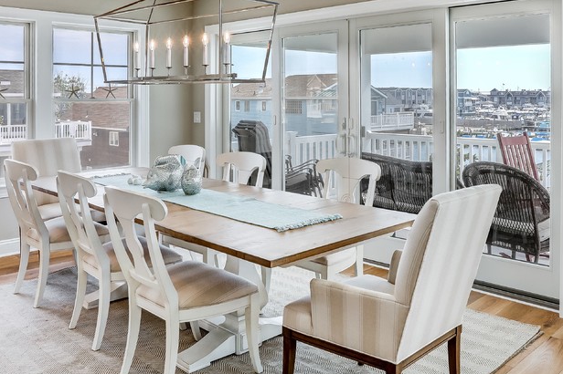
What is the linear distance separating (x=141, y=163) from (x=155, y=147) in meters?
0.23

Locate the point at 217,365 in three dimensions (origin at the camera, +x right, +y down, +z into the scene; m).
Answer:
(-0.32, 0.89, 2.84)

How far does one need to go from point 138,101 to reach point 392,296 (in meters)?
4.23

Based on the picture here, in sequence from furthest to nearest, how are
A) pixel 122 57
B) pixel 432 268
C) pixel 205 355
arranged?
pixel 122 57, pixel 205 355, pixel 432 268

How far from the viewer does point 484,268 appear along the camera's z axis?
3.93m

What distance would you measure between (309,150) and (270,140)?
1.62 ft

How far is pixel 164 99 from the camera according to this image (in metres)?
5.78

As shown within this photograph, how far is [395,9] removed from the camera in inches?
160

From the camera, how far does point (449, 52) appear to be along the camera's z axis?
3.90 metres

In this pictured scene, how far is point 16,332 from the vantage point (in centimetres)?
325

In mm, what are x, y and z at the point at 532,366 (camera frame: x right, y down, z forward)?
(1260, 898, 2835)

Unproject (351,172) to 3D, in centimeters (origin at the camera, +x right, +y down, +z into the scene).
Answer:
(43, -9, 345)

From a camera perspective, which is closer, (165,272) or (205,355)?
(165,272)

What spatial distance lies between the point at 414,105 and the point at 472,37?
0.63 m

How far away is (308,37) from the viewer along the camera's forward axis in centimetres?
479

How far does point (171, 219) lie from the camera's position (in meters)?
2.74

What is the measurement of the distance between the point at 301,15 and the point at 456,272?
10.3ft

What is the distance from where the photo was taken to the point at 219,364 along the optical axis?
285 cm

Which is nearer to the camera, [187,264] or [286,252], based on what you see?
[286,252]

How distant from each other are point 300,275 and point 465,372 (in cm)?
164

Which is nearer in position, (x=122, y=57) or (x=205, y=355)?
(x=205, y=355)

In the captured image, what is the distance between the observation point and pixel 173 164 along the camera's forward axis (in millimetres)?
3429

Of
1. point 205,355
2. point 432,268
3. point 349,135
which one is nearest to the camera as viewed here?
point 432,268
